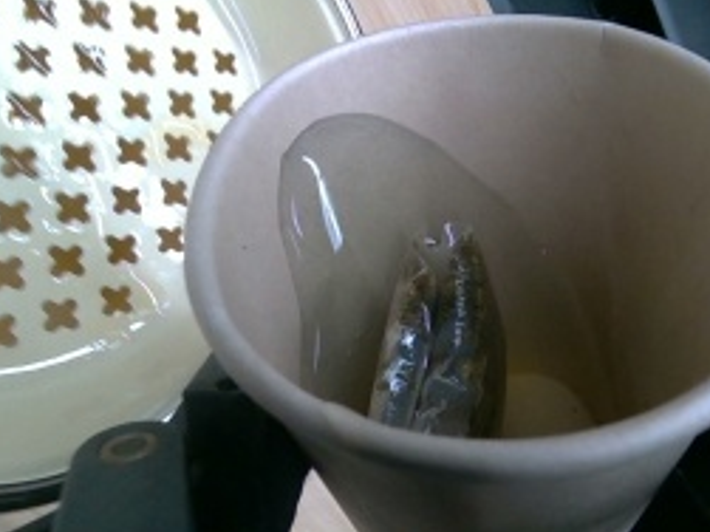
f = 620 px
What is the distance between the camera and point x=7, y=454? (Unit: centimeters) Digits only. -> 10.6
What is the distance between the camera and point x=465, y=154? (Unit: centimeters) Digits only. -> 10.7
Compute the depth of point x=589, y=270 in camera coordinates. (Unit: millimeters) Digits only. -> 114
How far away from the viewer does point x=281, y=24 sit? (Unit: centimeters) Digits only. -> 16.1
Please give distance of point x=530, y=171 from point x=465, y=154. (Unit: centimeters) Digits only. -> 1.2
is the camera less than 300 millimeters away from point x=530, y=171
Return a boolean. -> True
